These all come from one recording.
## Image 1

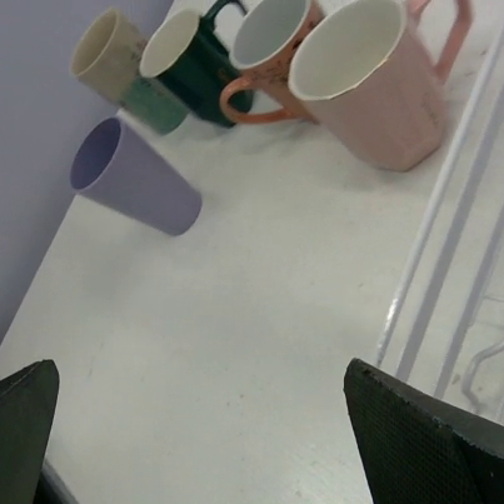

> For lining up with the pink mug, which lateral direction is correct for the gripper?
Right.
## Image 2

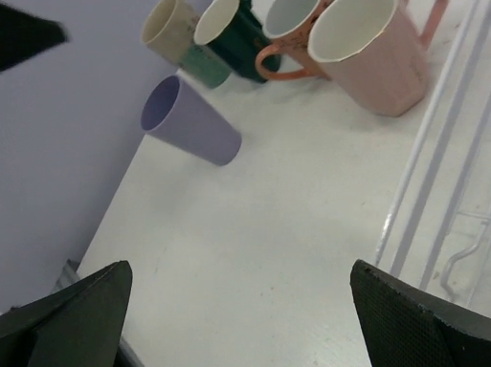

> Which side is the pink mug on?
Right.
